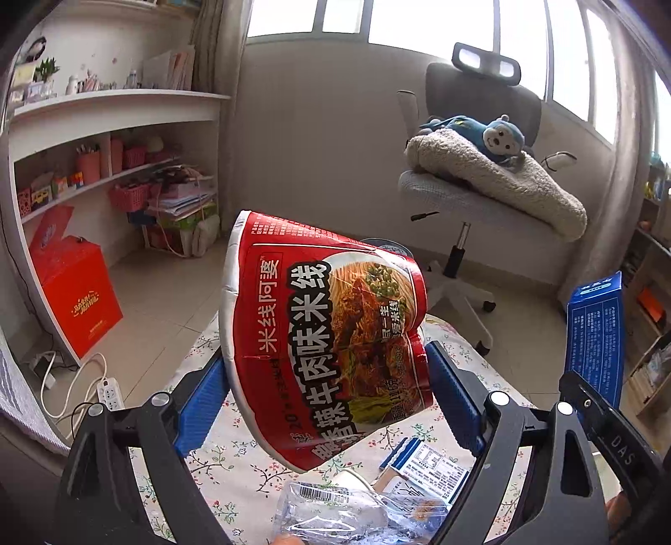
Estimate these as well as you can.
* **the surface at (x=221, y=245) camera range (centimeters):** 121.8
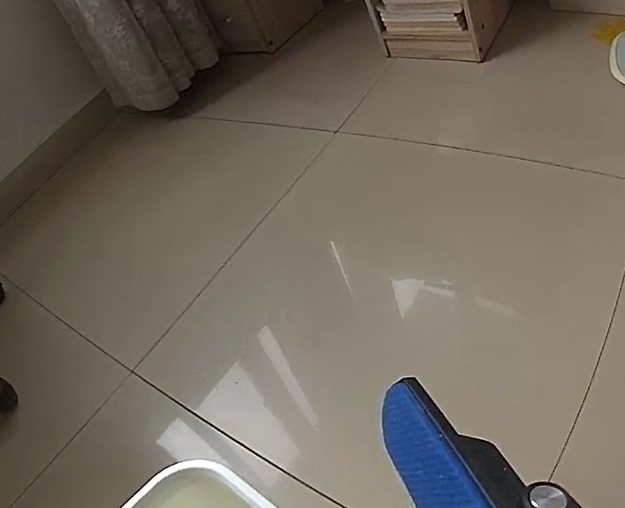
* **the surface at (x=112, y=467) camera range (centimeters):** 67.0
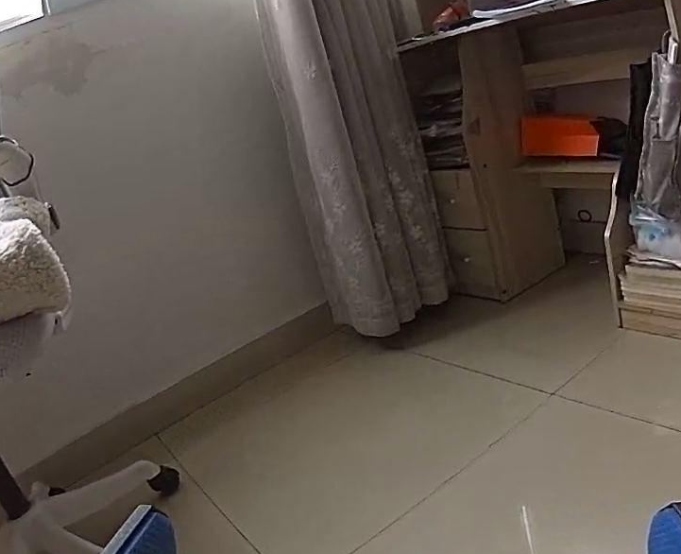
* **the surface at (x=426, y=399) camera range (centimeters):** 115.8
